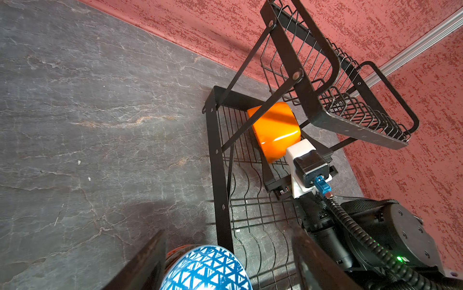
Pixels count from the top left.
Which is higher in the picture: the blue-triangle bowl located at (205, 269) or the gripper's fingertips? The gripper's fingertips.
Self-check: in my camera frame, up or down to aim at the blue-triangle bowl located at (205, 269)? Down.
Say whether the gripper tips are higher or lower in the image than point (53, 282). Higher.
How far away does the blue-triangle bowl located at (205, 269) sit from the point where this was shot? 194 mm.
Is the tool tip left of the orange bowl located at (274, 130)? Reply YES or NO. YES.
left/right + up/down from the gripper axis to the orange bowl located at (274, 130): 81 mm to the right and 26 mm down.
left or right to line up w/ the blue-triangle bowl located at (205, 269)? Left.
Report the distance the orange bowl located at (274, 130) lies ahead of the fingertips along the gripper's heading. 211 mm.
